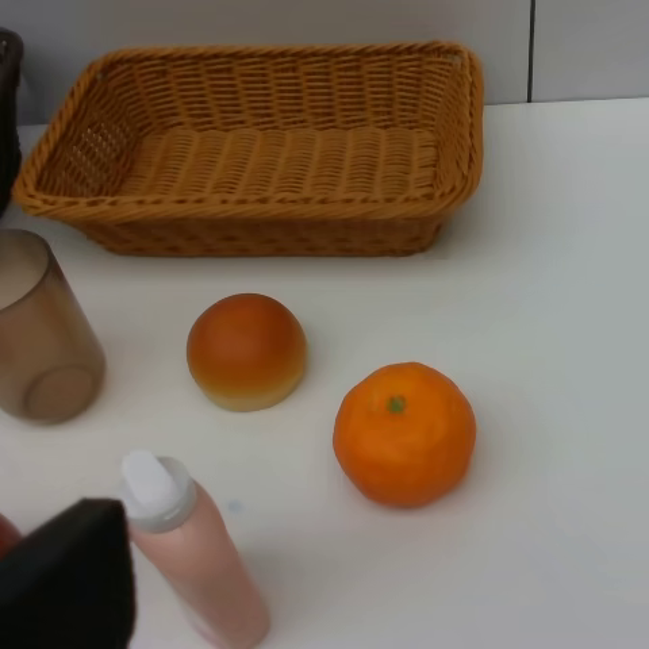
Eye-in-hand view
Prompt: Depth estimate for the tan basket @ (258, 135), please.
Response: 0.652 meters

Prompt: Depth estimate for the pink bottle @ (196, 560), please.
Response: 0.325 meters

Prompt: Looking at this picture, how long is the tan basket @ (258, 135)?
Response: 0.299 meters

